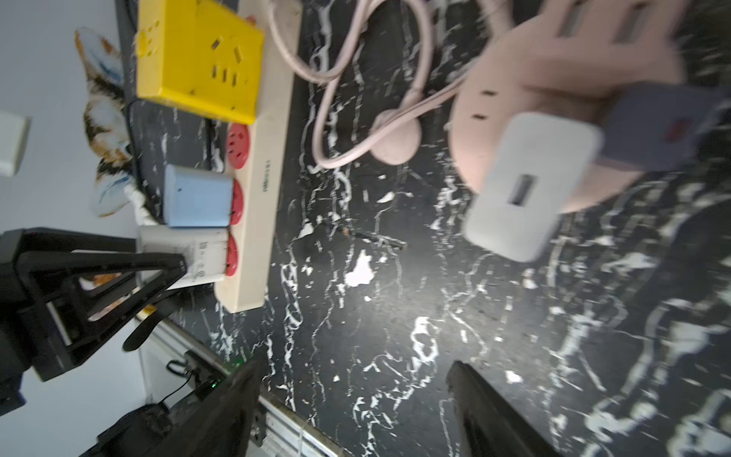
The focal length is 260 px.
Query: If the gripper closed right now aiming at the rounded pink socket hub at column 514, row 79, on which side of the rounded pink socket hub at column 514, row 79, from the camera's view, would the gripper close, left or right? Answer in JSON.
Result: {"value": "left"}
Query: In top-left-origin pixel coordinates, would checking whether the y of the rounded pink socket hub at column 514, row 79 is below the y of the white charger at column 526, row 186 numerically return true? Answer in JSON.
Result: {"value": "yes"}
Query: Sliding the rounded pink socket hub at column 514, row 79 straight sideways out of the frame, which way is the longer trip, right or left? Answer in JSON.
Result: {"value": "left"}
Query: With a gradient filter shading the lower part of the frame, which of the white charger at column 526, row 186 or the rounded pink socket hub at column 514, row 79 receives heavier shading? Answer in JSON.
Result: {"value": "the white charger"}
